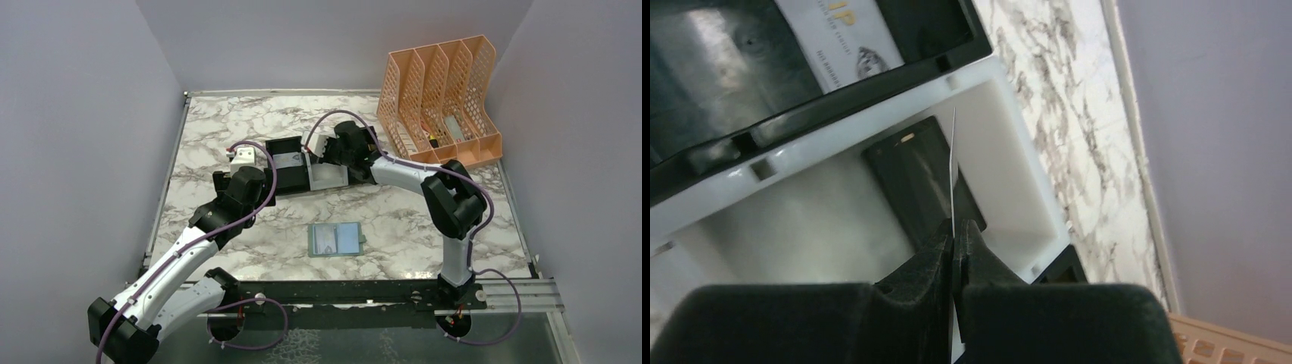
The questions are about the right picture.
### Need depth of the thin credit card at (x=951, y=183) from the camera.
229 millimetres

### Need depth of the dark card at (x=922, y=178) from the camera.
221 millimetres

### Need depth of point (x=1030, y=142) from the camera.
186 millimetres

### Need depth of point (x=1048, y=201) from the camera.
194 millimetres

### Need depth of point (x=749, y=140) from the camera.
111 millimetres

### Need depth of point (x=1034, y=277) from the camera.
186 millimetres

